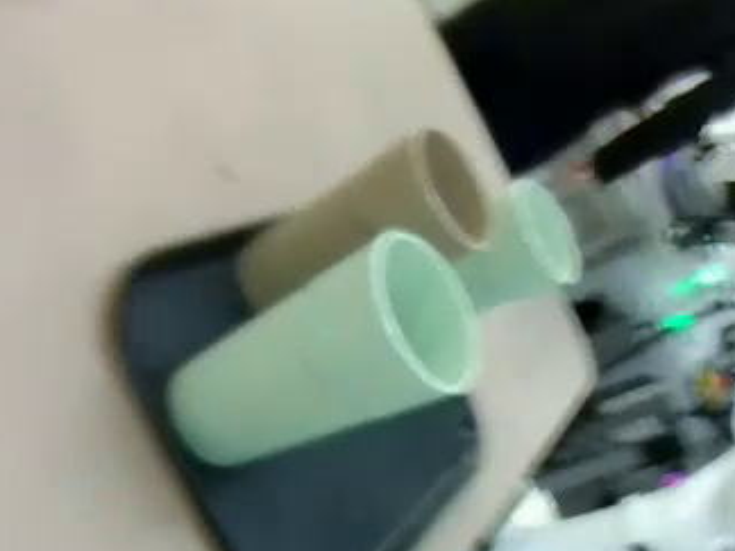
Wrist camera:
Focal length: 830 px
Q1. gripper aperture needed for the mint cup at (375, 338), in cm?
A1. 7 cm.

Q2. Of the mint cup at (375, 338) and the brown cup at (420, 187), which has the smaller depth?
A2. The mint cup.

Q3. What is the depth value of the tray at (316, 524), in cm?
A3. 53 cm.

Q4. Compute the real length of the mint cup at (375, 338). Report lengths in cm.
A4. 18 cm.

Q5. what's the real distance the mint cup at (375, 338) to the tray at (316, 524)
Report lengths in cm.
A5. 20 cm.

